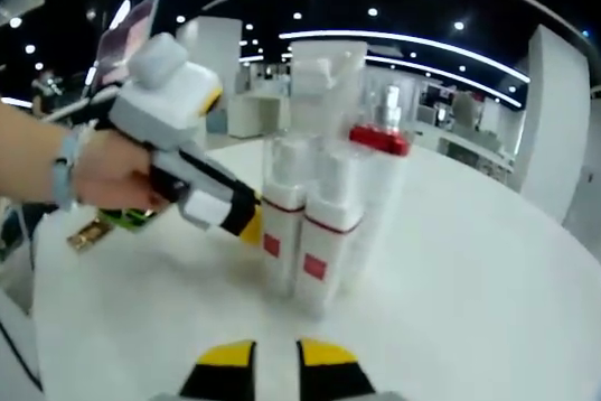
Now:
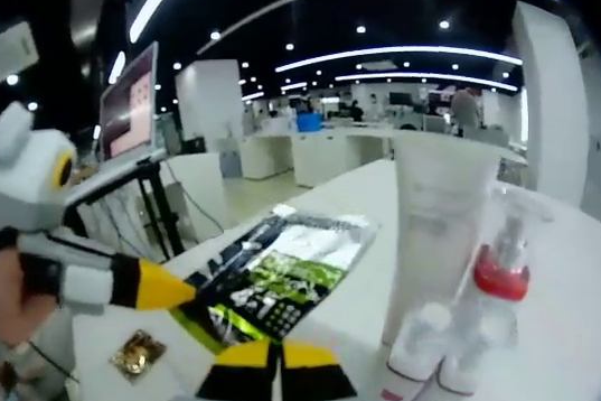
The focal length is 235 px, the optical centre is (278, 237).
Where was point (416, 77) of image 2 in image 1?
[421, 70]
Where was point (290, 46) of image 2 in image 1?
[298, 15]
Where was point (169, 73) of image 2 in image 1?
[170, 24]
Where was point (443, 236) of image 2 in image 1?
[319, 106]
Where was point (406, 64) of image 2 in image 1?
[413, 55]
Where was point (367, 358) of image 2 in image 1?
hidden
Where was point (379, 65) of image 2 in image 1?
[386, 50]
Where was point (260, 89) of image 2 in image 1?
[260, 52]
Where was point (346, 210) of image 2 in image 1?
hidden
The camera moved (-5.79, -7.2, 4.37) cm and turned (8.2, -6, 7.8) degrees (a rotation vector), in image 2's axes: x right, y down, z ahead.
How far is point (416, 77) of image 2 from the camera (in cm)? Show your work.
Same point in image 1: (421, 70)
Lens distortion: too large to triangulate
Depth by eye ~ 344.1 cm
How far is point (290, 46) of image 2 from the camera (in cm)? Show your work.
Same point in image 1: (298, 15)
Lens distortion: too large to triangulate
Depth by eye ~ 343.6 cm
